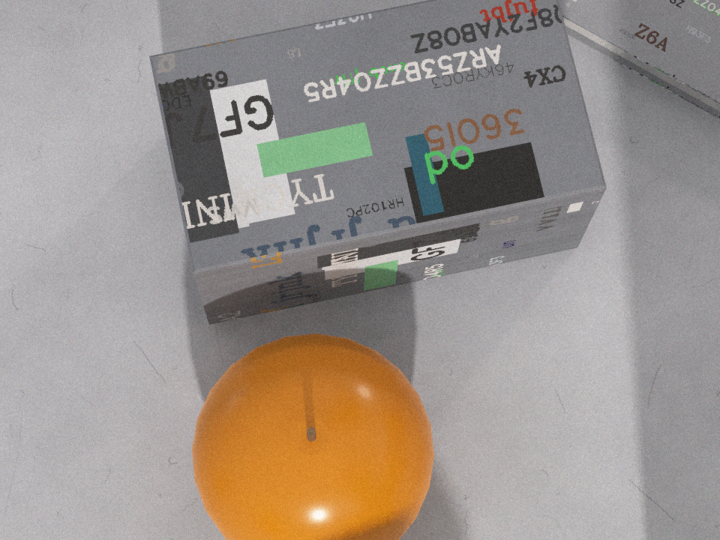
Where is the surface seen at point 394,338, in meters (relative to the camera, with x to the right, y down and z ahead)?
(0.011, 0.022, 0.600)

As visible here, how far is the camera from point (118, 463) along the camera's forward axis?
590 mm

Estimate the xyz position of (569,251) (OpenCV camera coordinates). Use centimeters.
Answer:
(6.7, -0.6, 60.8)

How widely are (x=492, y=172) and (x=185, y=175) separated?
0.087 metres

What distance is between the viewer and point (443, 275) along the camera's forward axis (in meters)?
0.604

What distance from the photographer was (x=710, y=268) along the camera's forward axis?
607 mm

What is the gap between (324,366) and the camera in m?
0.538

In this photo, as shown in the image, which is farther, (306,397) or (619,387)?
(619,387)

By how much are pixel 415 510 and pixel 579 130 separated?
0.388 feet

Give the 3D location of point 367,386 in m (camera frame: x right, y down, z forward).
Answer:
(0.002, 0.033, 0.536)

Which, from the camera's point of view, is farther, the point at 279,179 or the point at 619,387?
the point at 619,387

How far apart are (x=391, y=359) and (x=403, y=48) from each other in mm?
104

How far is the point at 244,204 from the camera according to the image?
538mm

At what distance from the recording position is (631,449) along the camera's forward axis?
593 mm

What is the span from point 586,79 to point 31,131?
18.1 centimetres

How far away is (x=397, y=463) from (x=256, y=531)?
1.72 inches

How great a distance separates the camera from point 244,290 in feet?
1.859

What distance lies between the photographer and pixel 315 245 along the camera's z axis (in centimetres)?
53.5

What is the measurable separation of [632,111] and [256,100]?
13.9 centimetres

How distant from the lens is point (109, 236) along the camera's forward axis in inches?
23.91

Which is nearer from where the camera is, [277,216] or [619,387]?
[277,216]
